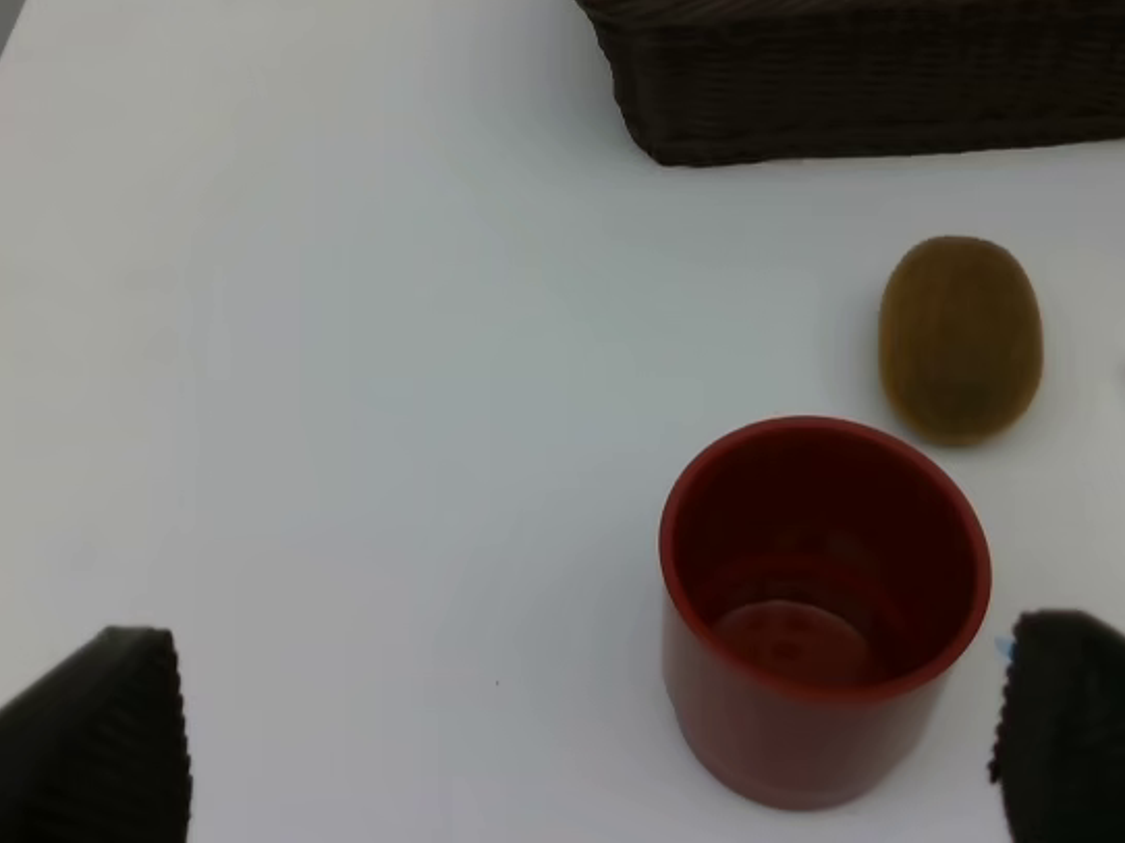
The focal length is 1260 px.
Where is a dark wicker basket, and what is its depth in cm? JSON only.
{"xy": [787, 1], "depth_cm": 45.3}
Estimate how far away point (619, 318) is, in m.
0.500
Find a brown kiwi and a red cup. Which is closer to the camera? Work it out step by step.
Brown kiwi: at (957, 335), depth: about 44.0 cm
Red cup: at (825, 557), depth: about 38.9 cm
Compare the depths: 38.9 < 44.0
Answer: red cup
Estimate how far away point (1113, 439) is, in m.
0.452
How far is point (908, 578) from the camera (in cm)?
36.7
